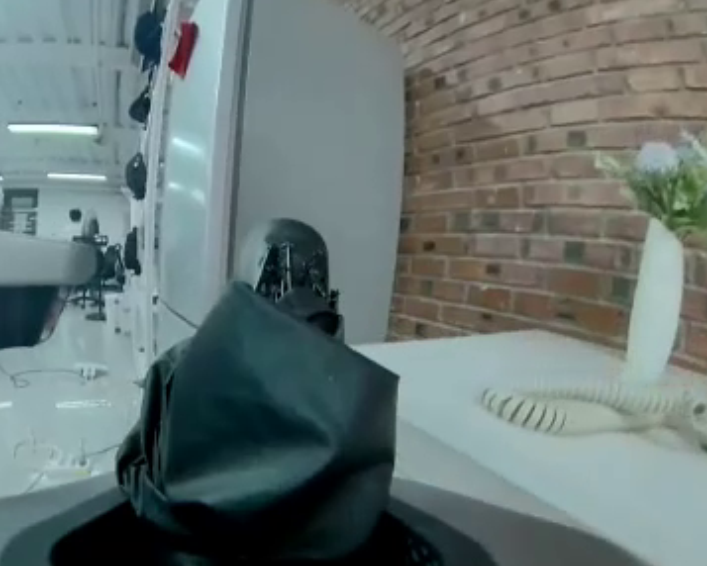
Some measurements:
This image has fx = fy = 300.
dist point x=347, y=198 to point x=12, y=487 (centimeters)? around 140.2 centimetres
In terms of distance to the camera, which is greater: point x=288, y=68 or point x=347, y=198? point x=347, y=198
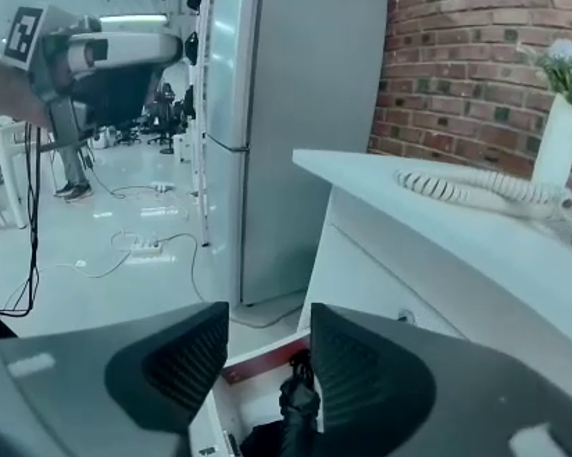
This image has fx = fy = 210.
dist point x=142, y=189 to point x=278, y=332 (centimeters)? around 190.8 centimetres
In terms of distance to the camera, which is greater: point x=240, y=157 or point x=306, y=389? point x=240, y=157
